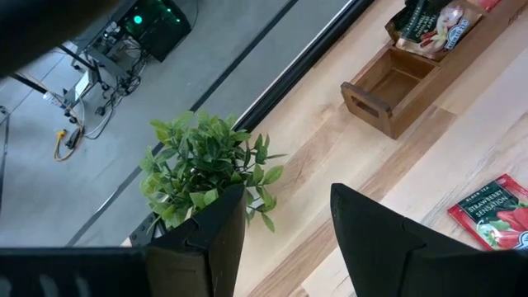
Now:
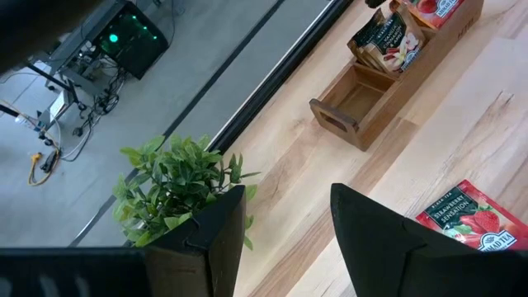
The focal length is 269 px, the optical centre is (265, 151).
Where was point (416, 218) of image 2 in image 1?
[448, 210]
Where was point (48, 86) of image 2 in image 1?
[74, 65]
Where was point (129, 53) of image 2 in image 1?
[152, 35]
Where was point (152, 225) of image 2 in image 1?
[176, 200]
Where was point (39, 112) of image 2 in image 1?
[65, 90]
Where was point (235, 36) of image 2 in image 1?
[258, 21]
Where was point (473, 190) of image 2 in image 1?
[513, 186]
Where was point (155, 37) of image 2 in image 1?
[178, 20]
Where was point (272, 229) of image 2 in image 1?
[294, 213]
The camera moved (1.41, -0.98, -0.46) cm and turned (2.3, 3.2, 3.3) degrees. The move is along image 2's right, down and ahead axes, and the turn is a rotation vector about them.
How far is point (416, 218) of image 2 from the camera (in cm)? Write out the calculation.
Match in image 1: (448, 210)
Lens distortion: small
Corrected for the turn = (448, 210) rotated by (-2.3, -3.2, -3.3) degrees = (432, 209)
Parallax in x = 432 − 416 = 16 px
Pixels from centre = 432 − 265 = 167 px
Depth = (focal length × move right − pixels from centre × move ahead) / parallax = (269 × 1.41 − 167 × (-0.46)) / 16 = (379.29 − (-76.82)) / 16 = 456.11 / 16 = 28.5 cm
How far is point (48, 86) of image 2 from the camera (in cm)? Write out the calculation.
Match in image 1: (74, 65)
Lens distortion: small
Corrected for the turn = (74, 65) rotated by (-2.3, -3.2, -3.3) degrees = (48, 85)
Parallax in y = 85 − 86 = -1 px, too small to triangulate
Depth ≈ 314.3 cm
